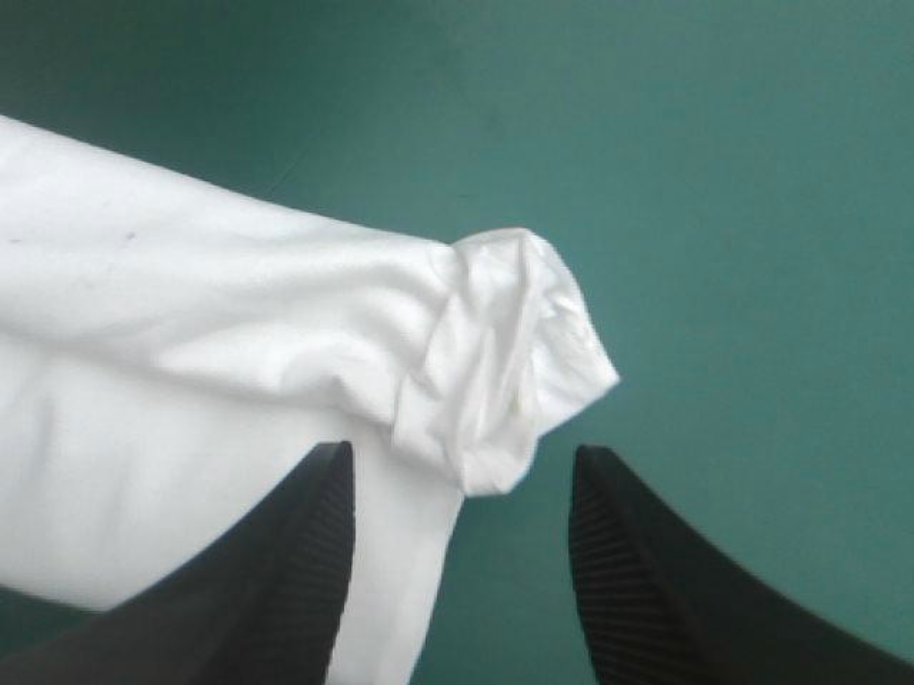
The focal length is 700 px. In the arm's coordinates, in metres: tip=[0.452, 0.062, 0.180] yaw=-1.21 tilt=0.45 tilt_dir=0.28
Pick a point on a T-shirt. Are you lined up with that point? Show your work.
T-shirt: at (501, 370)
Going straight down, the gripper lands at: (450, 454)
Gap right in the picture ≈ 0.014 m
Gap up in the picture ≈ 0.022 m
Picture right, in the arm's axes = (cos(yaw), sin(yaw)) = (cos(-1.21), sin(-1.21)) = (0.353, -0.936)
Picture up, in the arm's axes = (-sin(yaw), cos(yaw)) = (0.936, 0.353)
Move = gap right × picture right + gap up × picture up = 0.014 × (0.353, -0.936) + 0.022 × (0.936, 0.353) = (0.026, -0.005) m
New position = tip + move = (0.452, 0.062) + (0.026, -0.005) = (0.478, 0.057) m
Length of the move = √(0.026² + (-0.005)²) = 0.026 m
Lined up (within 0.02 m)? 0.026 ≥ 0.02, so no
